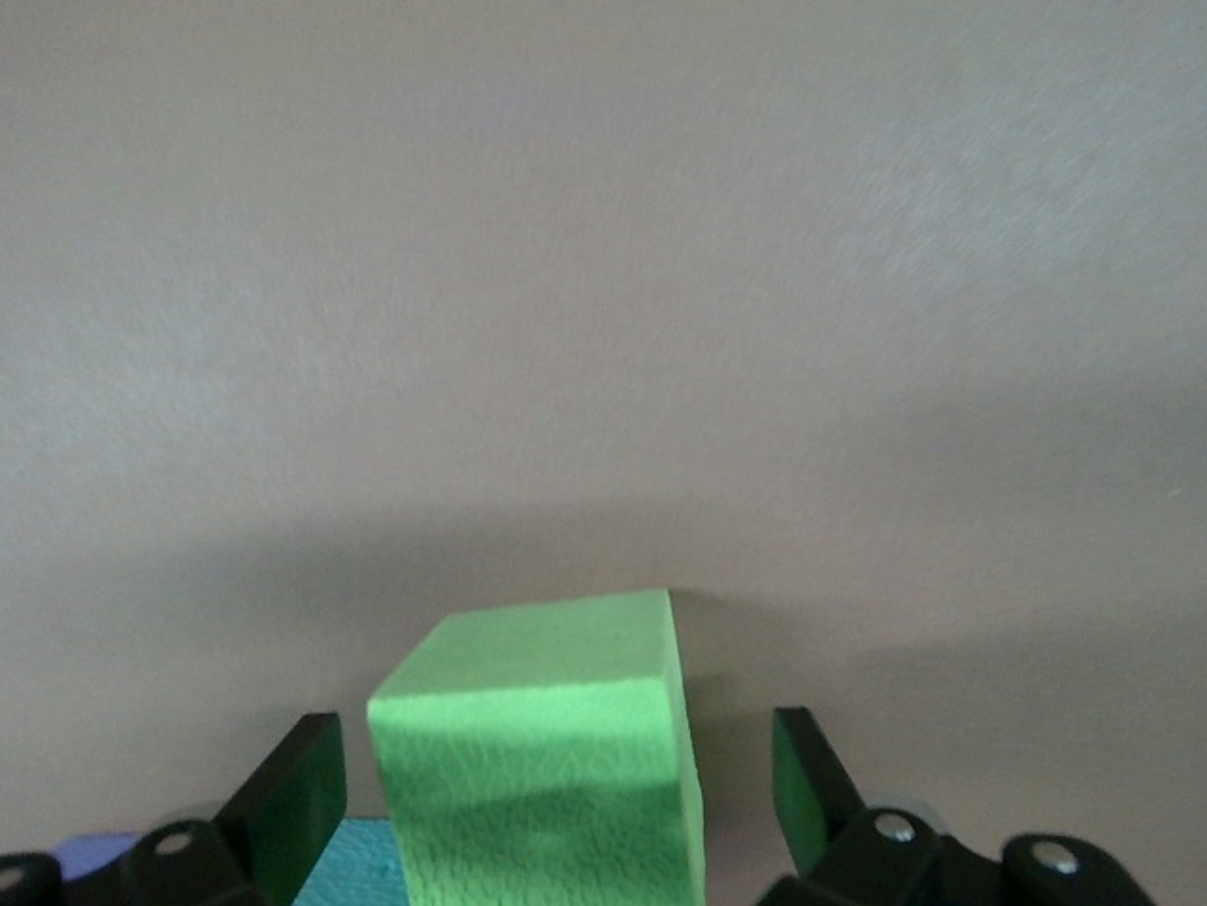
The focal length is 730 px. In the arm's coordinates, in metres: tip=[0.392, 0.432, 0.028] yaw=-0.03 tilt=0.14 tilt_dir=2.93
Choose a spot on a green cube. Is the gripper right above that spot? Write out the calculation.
Green cube: at (538, 755)
Going straight down, the gripper lands at: (560, 721)
Gap right in the image ≈ 0.004 m
Gap up in the image ≈ 0.010 m (measured parallel to the ground, though from here the point appears below the landing spot)
Image right, in the arm's axes = (cos(yaw), sin(yaw)) = (cos(-0.03), sin(-0.03)) = (1.000, -0.030)
Image up, in the arm's axes = (-sin(yaw), cos(yaw)) = (0.030, 1.000)
Move = gap right * image right + gap up * image up = 0.004 * (1.000, -0.030) + 0.010 * (0.030, 1.000) = (0.004, 0.010) m
Target = tip + move = (0.392, 0.432) + (0.004, 0.010) = (0.396, 0.442) m
Length of the move = sqrt(0.004^2 + 0.010^2) = 0.011 m
Lined up (within 0.02 m)? 0.011 < 0.02, so yes
